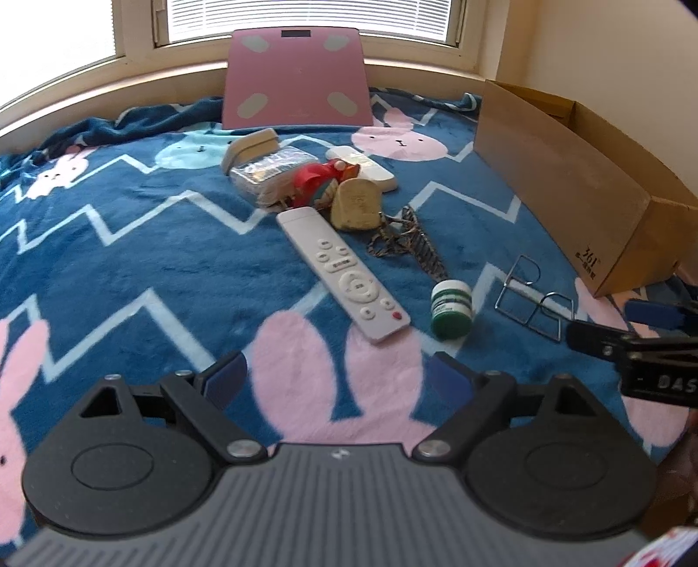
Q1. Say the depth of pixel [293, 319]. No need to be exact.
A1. 9 in

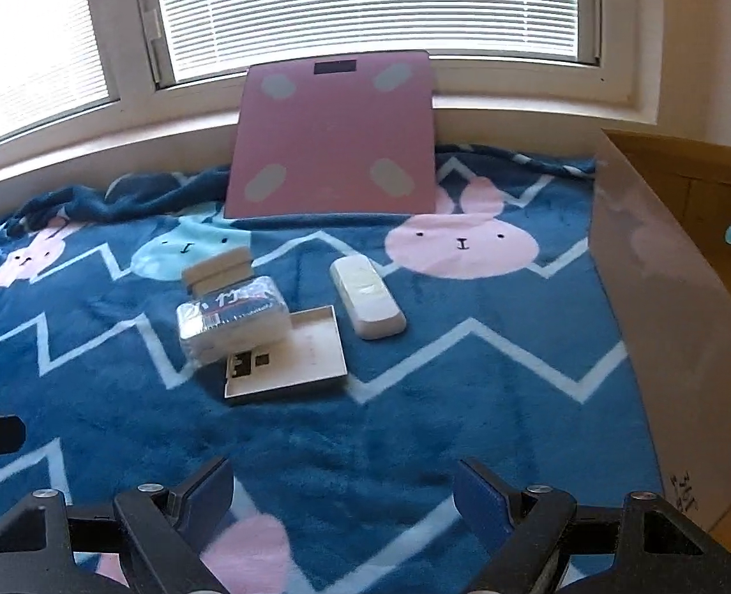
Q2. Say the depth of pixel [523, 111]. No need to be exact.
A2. 23 in

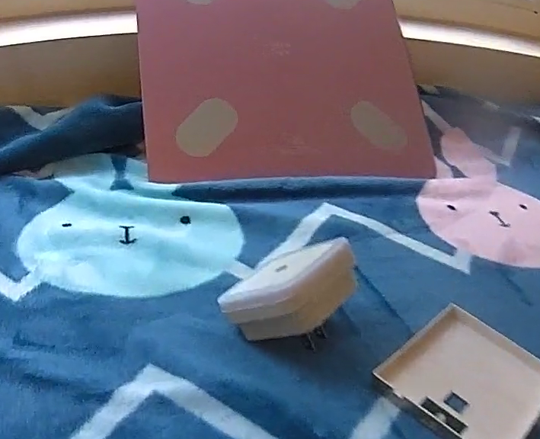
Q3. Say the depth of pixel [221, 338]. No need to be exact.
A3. 12 in

